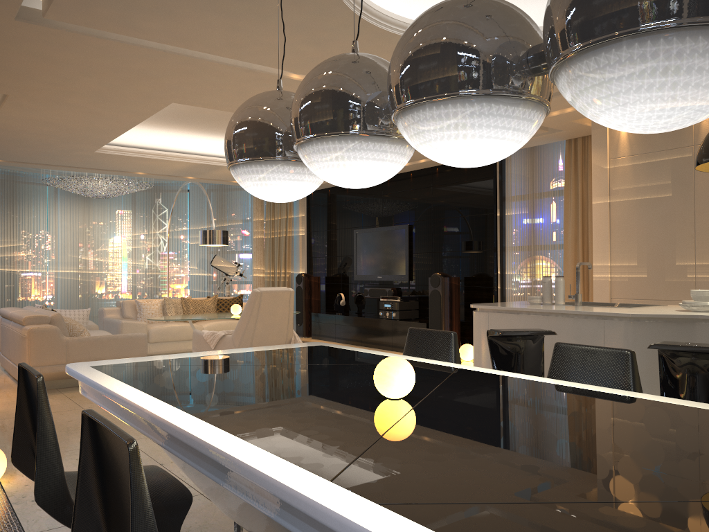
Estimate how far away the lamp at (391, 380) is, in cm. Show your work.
Edges: (394, 355), (394, 399)
Actual size ≈ 13.1 cm
Size in the image = 399 − 355 = 44 px
Focal length ≈ 610 px
Depth = focal length × actual size / size in the image = 610 × 13.1 / 44 = 181.6 cm
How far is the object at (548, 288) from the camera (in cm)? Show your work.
Edges: (547, 276), (547, 304)
Actual size ≈ 21.0 cm
Size in the image = 304 − 276 = 28 px
Depth = focal length × actual size / size in the image = 610 × 21.0 / 28 = 457.5 cm
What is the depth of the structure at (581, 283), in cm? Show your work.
Edges: (582, 261), (578, 306)
Actual size ≈ 32.0 cm
Size in the image = √((582 − 578)² + (306 − 261)²) = 45 px
Depth = focal length × actual size / size in the image = 610 × 32.0 / 45 = 433.8 cm
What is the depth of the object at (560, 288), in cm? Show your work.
Edges: (559, 276), (559, 305)
Actual size ≈ 21.0 cm
Size in the image = 305 − 276 = 29 px
Depth = focal length × actual size / size in the image = 610 × 21.0 / 29 = 441.7 cm
